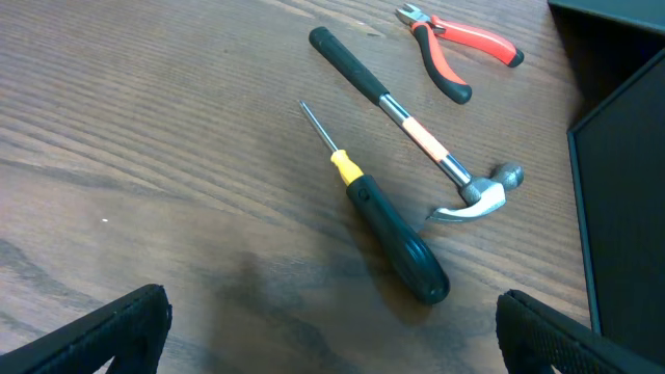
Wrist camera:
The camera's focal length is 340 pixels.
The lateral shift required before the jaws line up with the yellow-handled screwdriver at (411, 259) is 4cm right.
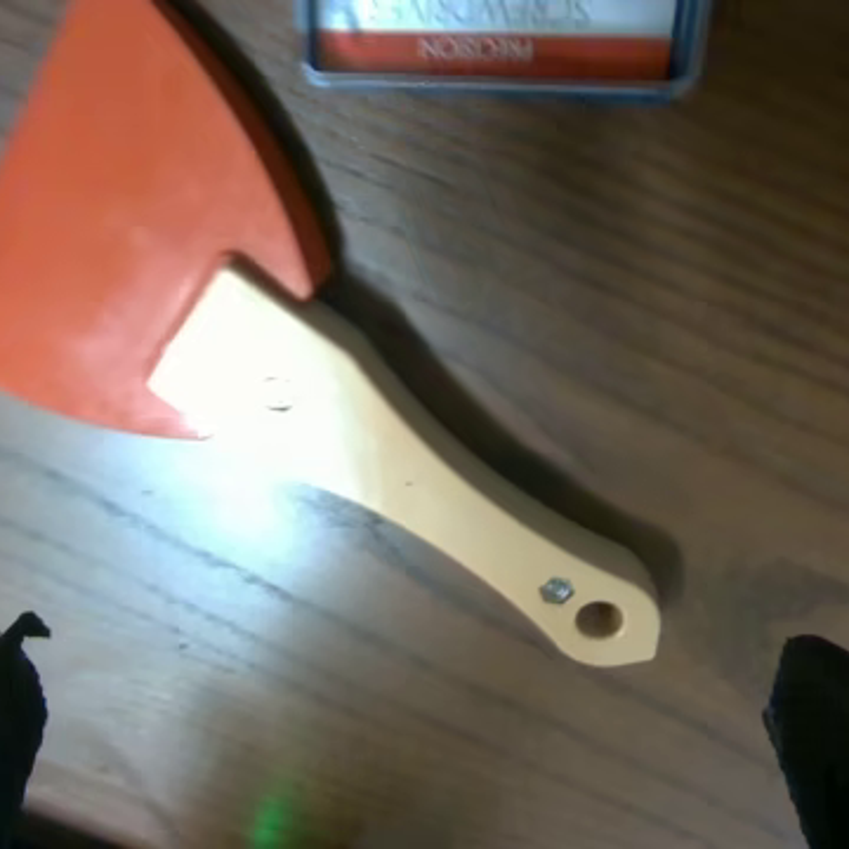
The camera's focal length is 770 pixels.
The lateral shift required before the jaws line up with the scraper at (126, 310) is 6cm left.
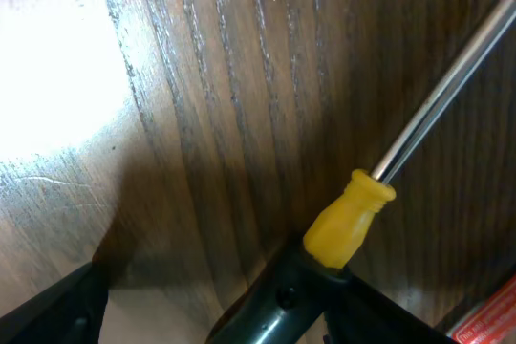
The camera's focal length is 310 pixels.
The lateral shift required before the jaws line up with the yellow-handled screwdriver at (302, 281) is 2cm right.
